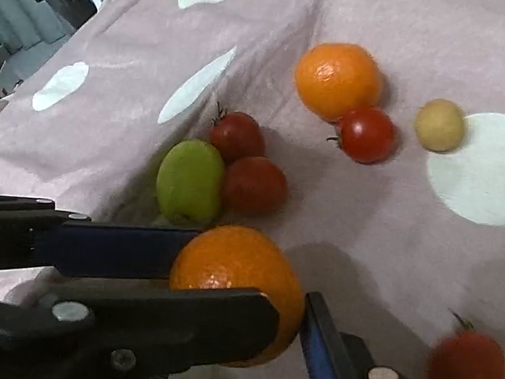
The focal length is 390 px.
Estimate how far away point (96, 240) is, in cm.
12.1
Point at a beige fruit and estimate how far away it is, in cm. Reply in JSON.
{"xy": [438, 121], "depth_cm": 16.7}
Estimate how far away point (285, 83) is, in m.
0.231
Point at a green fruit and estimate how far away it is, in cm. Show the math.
Location: (188, 181)
Opposite edges: (157, 178), (221, 186)
Span in pixels = √((221 − 157)² + (186 − 178)²) = 64 px
Real span ≈ 3.2 cm
Depth = focal length × real span ÷ span in pixels = 390 × 3.2 ÷ 64 = 19.5 cm
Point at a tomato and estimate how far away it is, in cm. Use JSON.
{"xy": [367, 135], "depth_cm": 17.7}
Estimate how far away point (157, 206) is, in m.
0.204
